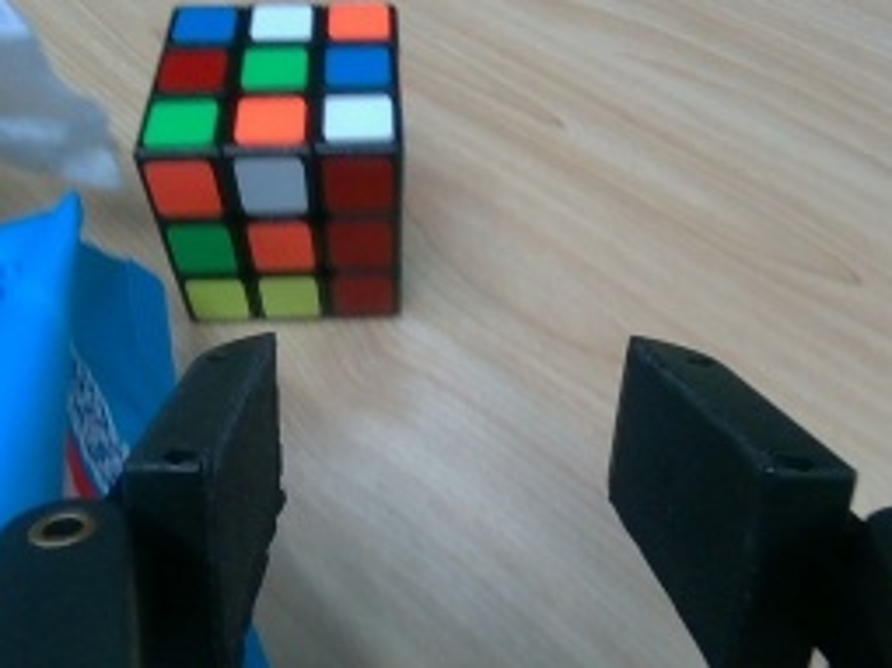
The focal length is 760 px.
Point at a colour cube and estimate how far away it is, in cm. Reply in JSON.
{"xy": [267, 141], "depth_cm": 15.4}
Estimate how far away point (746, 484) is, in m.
0.072
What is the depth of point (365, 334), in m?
0.196
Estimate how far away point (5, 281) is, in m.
0.116
